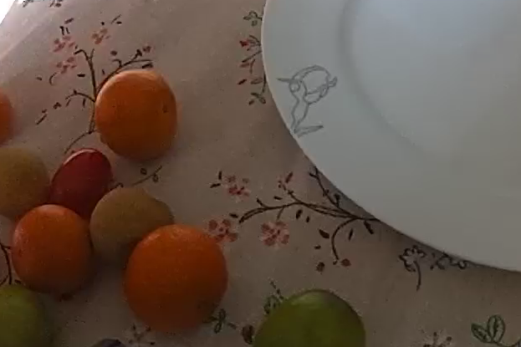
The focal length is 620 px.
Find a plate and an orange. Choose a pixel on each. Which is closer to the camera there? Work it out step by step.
Plate: at (480, 63), depth ~ 24.5 cm
Orange: at (178, 267), depth ~ 17.9 cm
Comparison: 17.9 < 24.5
Answer: orange
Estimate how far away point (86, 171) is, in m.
0.212
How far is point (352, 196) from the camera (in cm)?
20.4
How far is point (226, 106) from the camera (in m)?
0.242
